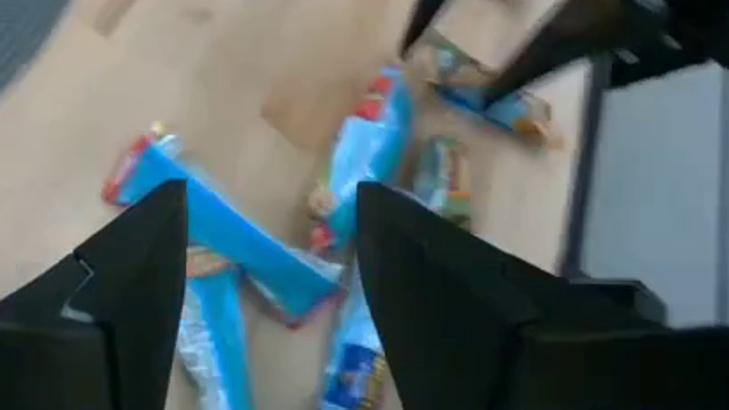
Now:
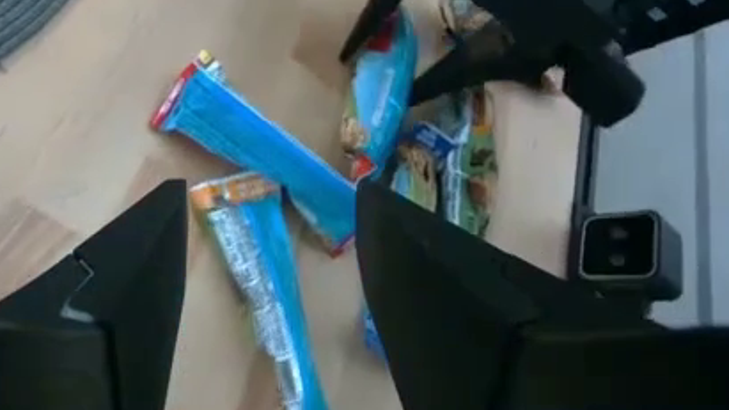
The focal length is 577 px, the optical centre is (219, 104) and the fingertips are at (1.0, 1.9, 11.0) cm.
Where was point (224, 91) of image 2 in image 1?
[179, 165]
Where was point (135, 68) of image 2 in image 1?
[91, 136]
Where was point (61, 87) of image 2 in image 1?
[10, 159]
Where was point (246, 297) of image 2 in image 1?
[194, 382]
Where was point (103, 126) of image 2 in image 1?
[57, 194]
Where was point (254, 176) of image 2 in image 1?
[209, 250]
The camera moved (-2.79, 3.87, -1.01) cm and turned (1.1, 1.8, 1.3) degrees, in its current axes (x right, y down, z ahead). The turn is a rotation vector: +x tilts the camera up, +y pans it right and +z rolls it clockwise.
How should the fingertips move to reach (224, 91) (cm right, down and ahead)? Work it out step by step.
Same point in image 1: (179, 165)
Lens distortion: small
Corrected for the turn = (179, 165) rotated by (-1.1, -1.8, -1.3) degrees = (162, 178)
Disparity in y = 178 − 91 = 87 px
Pixels from centre = 178 − 104 = 74 px
Depth = (focal length × move down − pixels from centre × move ahead) / disparity = (577 × 3.87 − 74 × (-1.01)) / 87 = (2232.99 − (-74.74)) / 87 = 2307.73 / 87 = 26.5 cm
Right of the camera = (x − centre x) × depth / focal length = (224 − 219) × 26.5 / 577 = 0.2 cm
Down from the camera = (y − centre y) × depth / focal length = (91 − 104) × 26.5 / 577 = -0.6 cm
Offset = (right, down, depth) − fingertips = (0.2, -0.6, 26.5) − (1.0, 1.9, 11.0) = (-0.8, -2.5, 15.5) cm
Is that point where the fingertips would close? no
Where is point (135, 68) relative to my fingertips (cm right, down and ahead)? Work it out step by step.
Same point in image 1: (91, 136)
Lens distortion: small
Corrected for the turn = (91, 136) rotated by (-1.1, -1.8, -1.3) degrees = (73, 151)
Disparity in y = 151 − 68 = 83 px
Pixels from centre = 151 − 104 = 47 px
Depth = (focal length × move down − pixels from centre × move ahead) / disparity = (577 × 3.87 − 47 × (-1.01)) / 83 = (2232.99 − (-47.47)) / 83 = 2280.46 / 83 = 27.5 cm
Right of the camera = (x − centre x) × depth / focal length = (135 − 219) × 27.5 / 577 = -4.0 cm
Down from the camera = (y − centre y) × depth / focal length = (68 − 104) × 27.5 / 577 = -1.7 cm
Offset = (right, down, depth) − fingertips = (-4.0, -1.7, 27.5) − (1.0, 1.9, 11.0) = (-5.0, -3.6, 16.5) cm
Is that point where the fingertips would close? no
